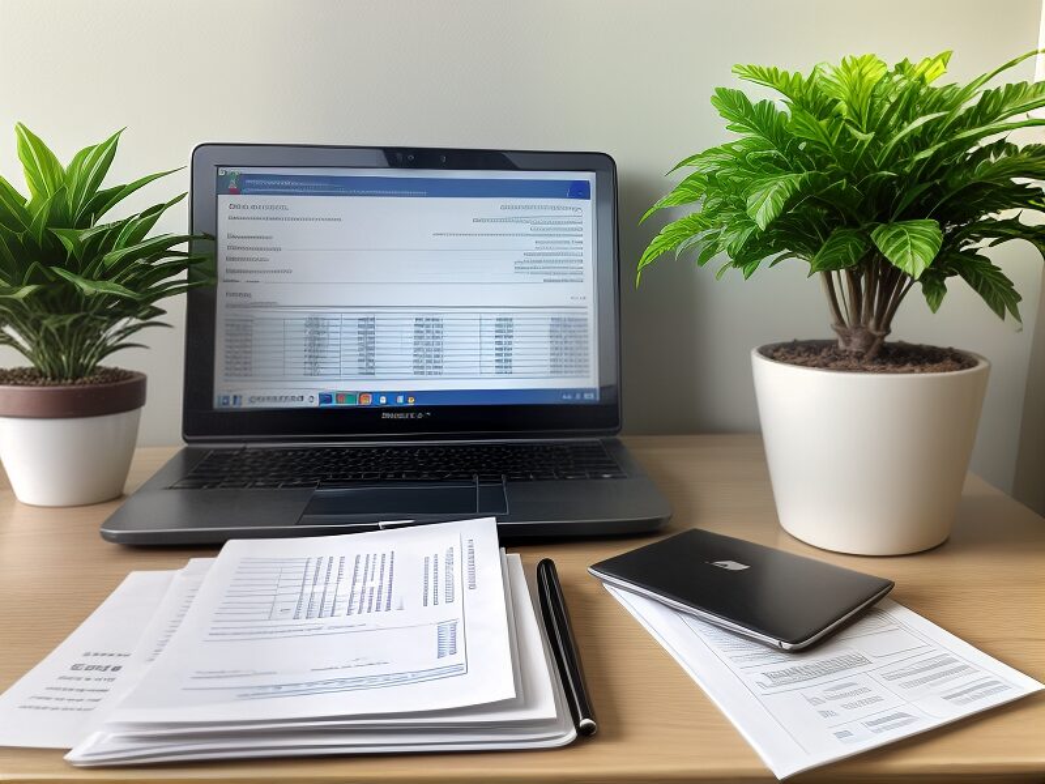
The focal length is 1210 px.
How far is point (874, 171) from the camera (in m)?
0.77
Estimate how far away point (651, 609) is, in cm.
74.2
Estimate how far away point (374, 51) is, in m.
1.05
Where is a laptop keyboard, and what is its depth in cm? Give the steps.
Position in the image: (402, 465)
Edge pixels: (171, 485), (614, 461)
Span in pixels = √((614 - 171)² + (485 - 461)²) = 444 px
Physical span ≈ 35.3 cm
Depth = focal length · physical span / span in pixels = 1210 · 35.3 / 444 = 96.2 cm
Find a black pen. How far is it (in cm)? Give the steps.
Position in the image: (564, 646)
Edge pixels: (542, 559), (588, 735)
Span in pixels = √((588 - 542)² + (735 - 559)²) = 182 px
Physical span ≈ 10.2 cm
Depth = focal length · physical span / span in pixels = 1210 · 10.2 / 182 = 67.8 cm
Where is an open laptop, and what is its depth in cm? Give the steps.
Position in the image: (400, 348)
Edge pixels: (184, 387), (615, 316)
Span in pixels = √((615 - 184)² + (387 - 316)²) = 437 px
Physical span ≈ 36.6 cm
Depth = focal length · physical span / span in pixels = 1210 · 36.6 / 437 = 101.3 cm
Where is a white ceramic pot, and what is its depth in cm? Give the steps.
Position in the image: (869, 451)
Edge pixels: (764, 441), (968, 461)
Span in pixels = √((968 - 764)² + (461 - 441)²) = 205 px
Physical span ≈ 13.7 cm
Depth = focal length · physical span / span in pixels = 1210 · 13.7 / 205 = 80.9 cm
